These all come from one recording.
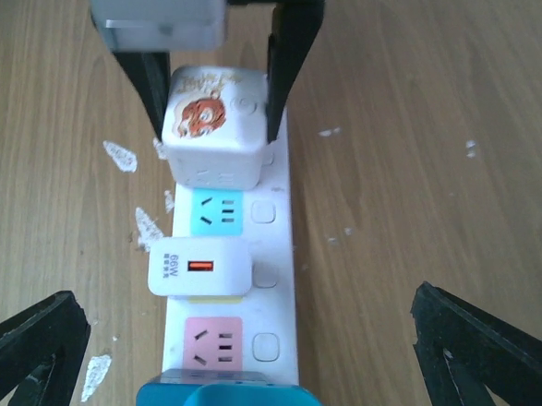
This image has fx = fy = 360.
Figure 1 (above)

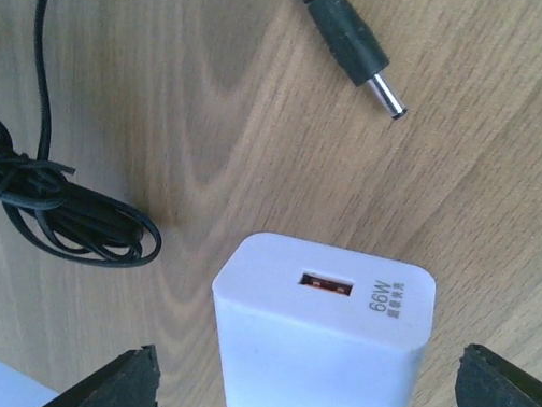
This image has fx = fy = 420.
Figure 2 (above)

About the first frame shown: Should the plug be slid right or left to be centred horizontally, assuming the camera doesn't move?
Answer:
right
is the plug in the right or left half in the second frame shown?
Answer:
right
